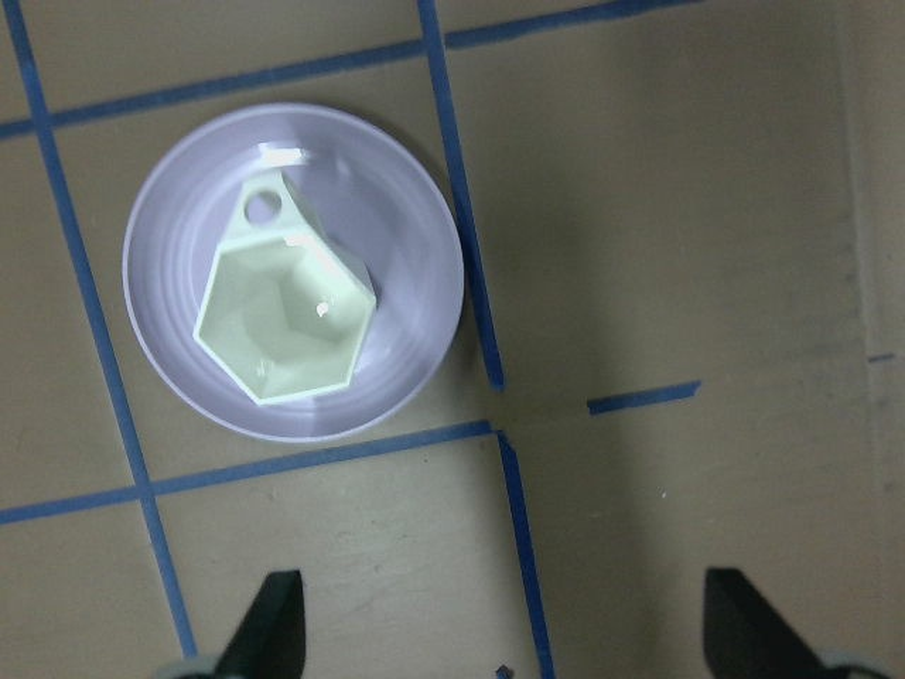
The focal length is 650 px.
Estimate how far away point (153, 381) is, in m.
0.42
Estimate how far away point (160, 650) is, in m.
0.45
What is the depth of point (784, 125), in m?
0.40
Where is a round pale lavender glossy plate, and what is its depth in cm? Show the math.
Pixel: (375, 198)
Edges: (123, 272), (461, 272)
Size in pixels = 461 − 123 = 338 px
True size ≈ 19.9 cm
Distance from the camera = focal length × true size / size in pixels = 650 × 19.9 / 338 = 38.3 cm
